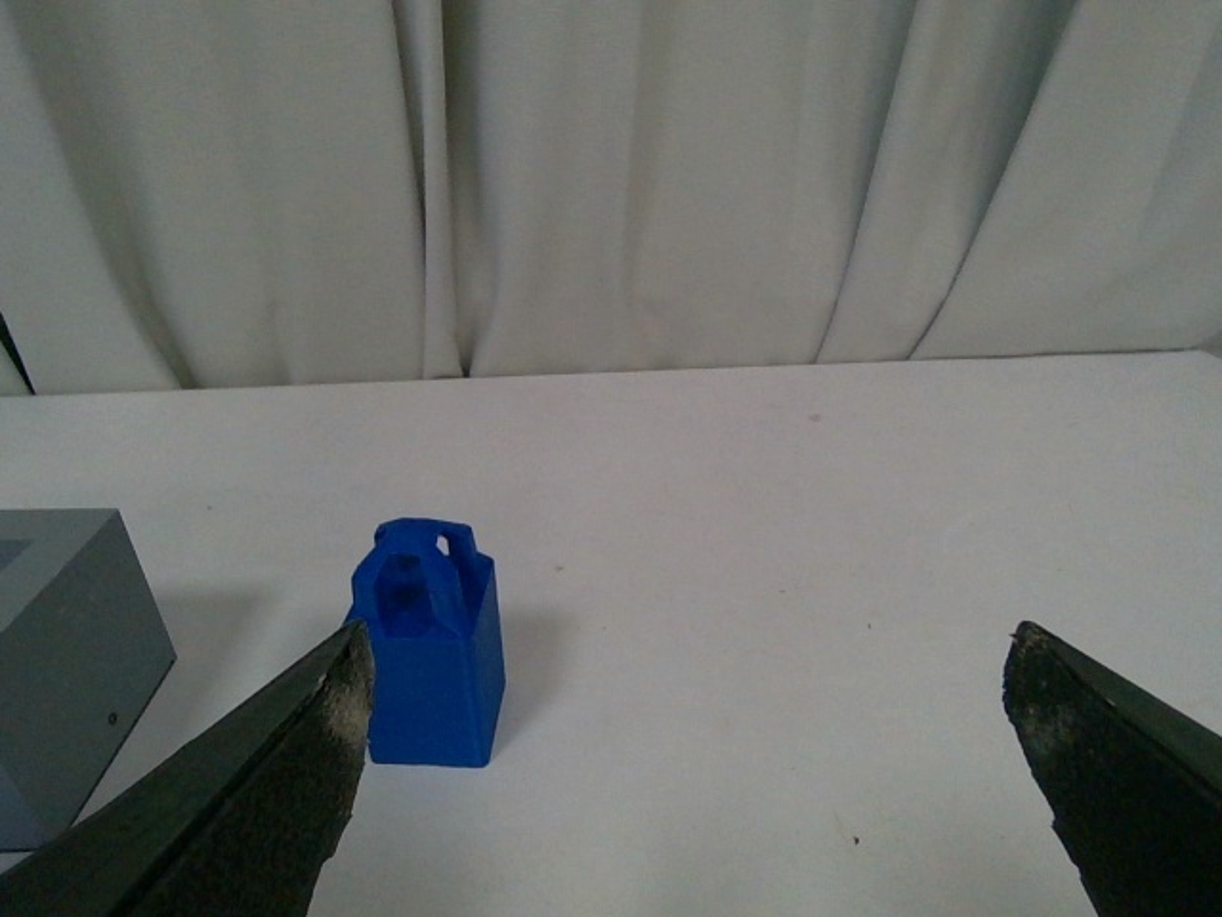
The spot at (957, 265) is 8.7 centimetres above the table.
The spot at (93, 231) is 13.0 centimetres above the table.
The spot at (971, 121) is 19.1 centimetres above the table.
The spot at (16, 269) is 10.4 centimetres above the table.
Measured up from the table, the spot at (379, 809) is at 0.0 centimetres.
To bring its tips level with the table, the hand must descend 18.0 centimetres.
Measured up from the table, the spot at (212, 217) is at 13.6 centimetres.
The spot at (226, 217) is 13.6 centimetres above the table.
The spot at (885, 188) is 14.9 centimetres above the table.
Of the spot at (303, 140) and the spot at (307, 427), the spot at (303, 140) is higher.
